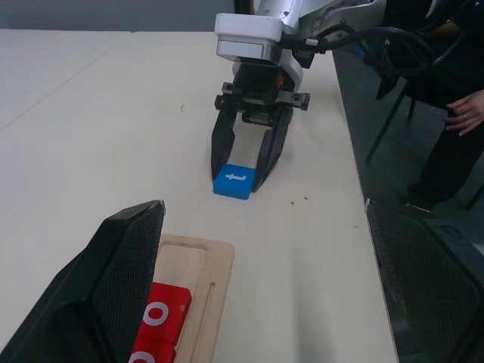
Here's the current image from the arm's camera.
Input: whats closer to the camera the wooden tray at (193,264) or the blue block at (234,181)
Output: The wooden tray.
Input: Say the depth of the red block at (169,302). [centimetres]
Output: Roughly 17.1 cm.
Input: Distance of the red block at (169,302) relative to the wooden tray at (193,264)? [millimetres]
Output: Roughly 31 mm.
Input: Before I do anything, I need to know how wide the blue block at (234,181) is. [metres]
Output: Roughly 0.031 m.
